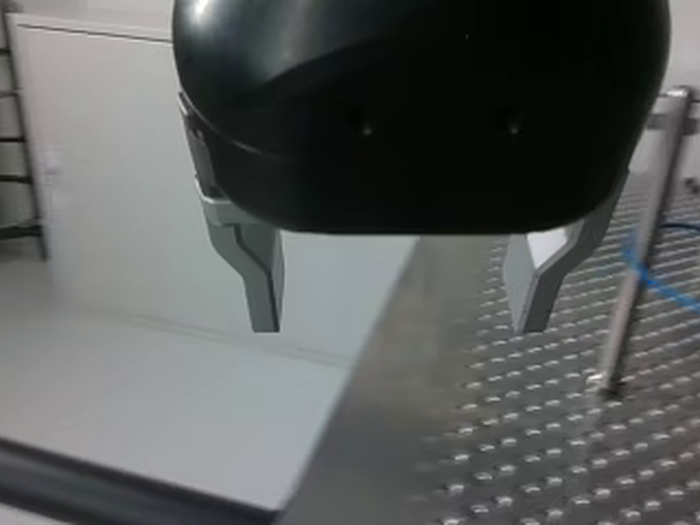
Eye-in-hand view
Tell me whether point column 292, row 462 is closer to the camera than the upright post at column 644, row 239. No
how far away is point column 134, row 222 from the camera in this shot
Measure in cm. Approximately 155.0 cm.
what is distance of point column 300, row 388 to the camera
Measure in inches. It's 58.6 in away.
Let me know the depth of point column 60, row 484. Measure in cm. That's 30.4 cm.
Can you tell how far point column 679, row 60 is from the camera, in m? Approximately 1.298 m.
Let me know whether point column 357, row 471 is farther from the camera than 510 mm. No
